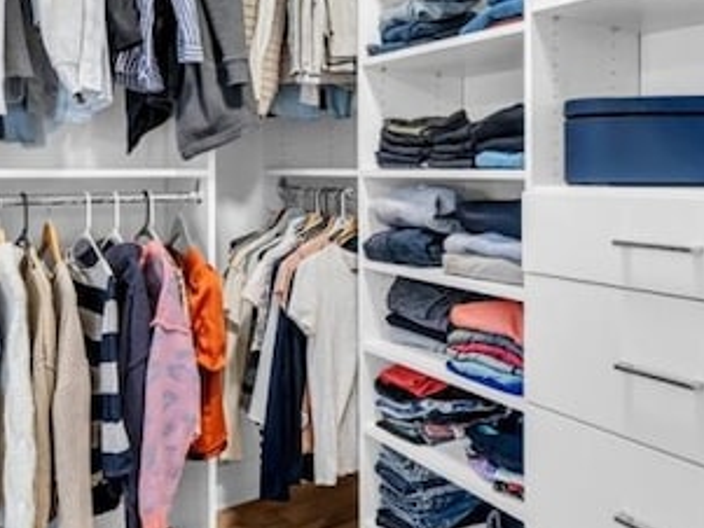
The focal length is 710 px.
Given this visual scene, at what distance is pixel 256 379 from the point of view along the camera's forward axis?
6.94ft

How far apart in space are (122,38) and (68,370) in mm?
813

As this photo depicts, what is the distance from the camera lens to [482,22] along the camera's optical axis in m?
1.54

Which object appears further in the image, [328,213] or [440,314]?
[328,213]

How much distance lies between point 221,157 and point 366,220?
80 cm

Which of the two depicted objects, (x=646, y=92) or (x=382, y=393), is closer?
(x=646, y=92)

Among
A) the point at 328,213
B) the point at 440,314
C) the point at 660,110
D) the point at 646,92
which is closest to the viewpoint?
the point at 660,110

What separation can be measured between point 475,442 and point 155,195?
45.9 inches

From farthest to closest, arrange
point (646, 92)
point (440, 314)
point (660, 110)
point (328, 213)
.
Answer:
point (328, 213) → point (440, 314) → point (646, 92) → point (660, 110)

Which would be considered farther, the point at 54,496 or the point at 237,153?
the point at 237,153

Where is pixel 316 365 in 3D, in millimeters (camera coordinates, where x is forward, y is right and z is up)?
(2011, -85, -270)

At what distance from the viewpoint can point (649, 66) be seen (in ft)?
4.87

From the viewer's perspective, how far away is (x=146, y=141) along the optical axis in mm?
2399

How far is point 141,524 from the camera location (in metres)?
1.90

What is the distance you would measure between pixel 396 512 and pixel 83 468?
0.80 metres

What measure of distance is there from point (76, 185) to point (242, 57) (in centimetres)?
72

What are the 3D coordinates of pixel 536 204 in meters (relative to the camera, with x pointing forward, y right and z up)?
(1.33, 0.36, 0.12)

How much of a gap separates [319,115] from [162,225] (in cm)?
62

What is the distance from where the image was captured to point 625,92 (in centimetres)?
149

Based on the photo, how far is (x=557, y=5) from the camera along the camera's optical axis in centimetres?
131

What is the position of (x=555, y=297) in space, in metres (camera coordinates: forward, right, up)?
(1.31, 0.39, -0.06)

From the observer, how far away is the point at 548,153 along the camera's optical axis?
141 centimetres

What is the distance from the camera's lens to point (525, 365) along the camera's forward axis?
142 cm
